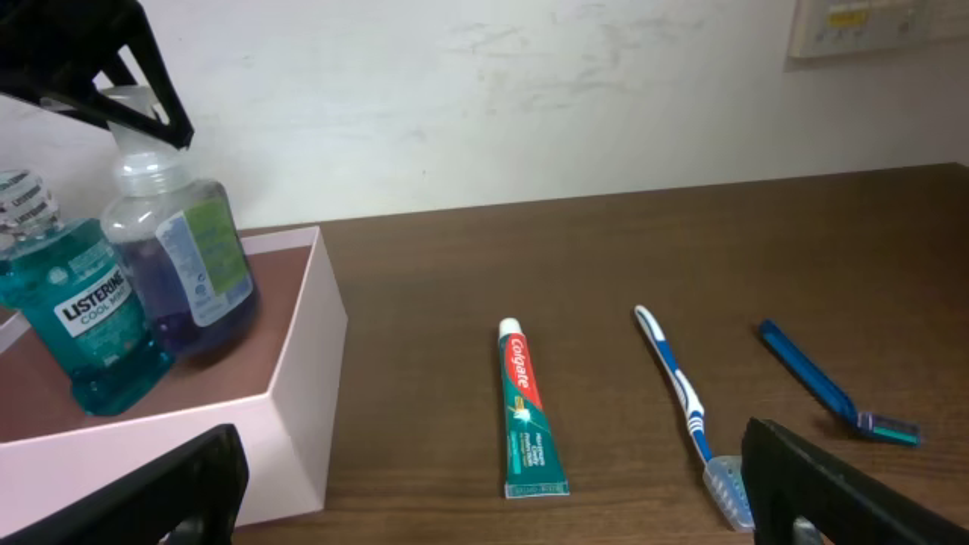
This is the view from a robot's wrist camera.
wrist frame vert delta from the gripper axis to the toothpaste tube = Down: 14.3 centimetres.
the teal mouthwash bottle @ (65,285) lateral position vs fingertips = Left: 27.3 centimetres.
the toothbrush @ (729,471) distance from fingertips = 4.6 centimetres.
the blue razor @ (883,429) L/R of the jaws = Right.
depth to the teal mouthwash bottle @ (65,285) = 31.9 centimetres.
the toothpaste tube left-right relation to gripper = Right.
